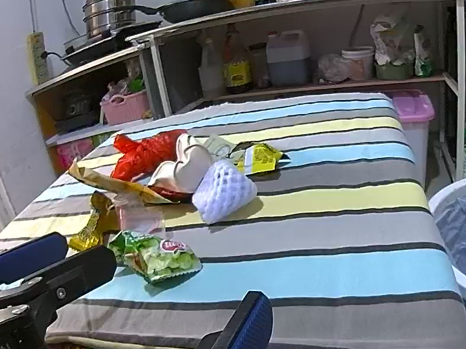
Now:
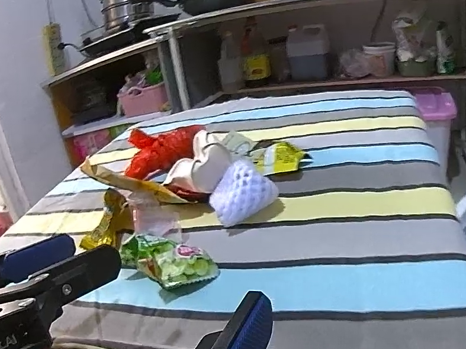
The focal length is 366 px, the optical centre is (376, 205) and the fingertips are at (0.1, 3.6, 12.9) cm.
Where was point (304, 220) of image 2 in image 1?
[282, 216]
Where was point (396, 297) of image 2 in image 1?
[369, 283]
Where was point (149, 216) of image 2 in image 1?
[135, 216]
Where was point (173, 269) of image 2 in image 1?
[158, 264]
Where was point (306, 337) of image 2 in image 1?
[284, 322]
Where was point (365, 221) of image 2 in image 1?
[340, 215]
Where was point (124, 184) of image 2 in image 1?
[110, 185]
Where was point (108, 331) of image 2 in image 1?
[96, 324]
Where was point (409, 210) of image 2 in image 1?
[382, 204]
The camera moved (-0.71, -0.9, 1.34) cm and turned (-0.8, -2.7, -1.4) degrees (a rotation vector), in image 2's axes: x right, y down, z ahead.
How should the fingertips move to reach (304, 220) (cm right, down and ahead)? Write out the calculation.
In image 1: (282, 216)
Lens distortion: small
With the camera's turn undone = (282, 216) rotated by (0.8, 2.7, 1.4) degrees = (300, 209)
Disparity in y = 209 - 220 = -11 px
Pixels from centre = 209 - 205 = 4 px
Depth = (focal length * move down - pixels from centre * move ahead) / disparity = (366 * (-0.9) - 4 * 1.34) / (-11) = (-329.4 - 5.36) / (-11) = -334.76 / (-11) = 30.4 cm
Right of the camera = (x - centre x) * depth / focal length = (304 - 376) * 30.4 / 366 = -6.0 cm
Down from the camera = (y - centre y) * depth / focal length = (220 - 205) * 30.4 / 366 = 1.2 cm
From the fingertips = (right, down, depth) - fingertips = (-6.0, 1.2, 30.4) - (0.1, 3.6, 12.9) = (-6.1, -2.4, 17.5) cm
Between the fingers? no
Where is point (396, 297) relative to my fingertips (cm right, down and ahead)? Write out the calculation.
In image 1: (369, 283)
Lens distortion: too large to triangulate
Estimated depth ~ 21.9 cm
Right of the camera = (x - centre x) * depth / focal length = (396 - 376) * 21.9 / 366 = 1.2 cm
Down from the camera = (y - centre y) * depth / focal length = (297 - 205) * 21.9 / 366 = 5.5 cm
From the fingertips = (right, down, depth) - fingertips = (1.2, 5.5, 21.9) - (0.1, 3.6, 12.9) = (1.1, 1.9, 9.0) cm
Between the fingers? no
